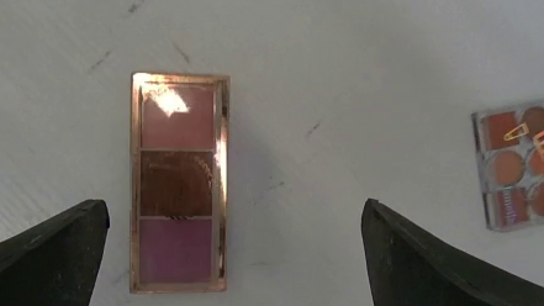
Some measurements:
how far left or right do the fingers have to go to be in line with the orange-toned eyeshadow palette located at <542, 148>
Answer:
My estimate is 0.163 m to the right.
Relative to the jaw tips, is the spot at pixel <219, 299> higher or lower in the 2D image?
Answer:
In the 2D image, the spot at pixel <219, 299> appears lower than the jaw tips.
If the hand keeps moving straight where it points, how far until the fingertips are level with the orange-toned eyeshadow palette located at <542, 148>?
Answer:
Roughly 0.088 m ahead of the tips.
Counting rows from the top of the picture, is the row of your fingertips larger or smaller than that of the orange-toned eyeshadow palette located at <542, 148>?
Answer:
The row number is larger for the fingertips.
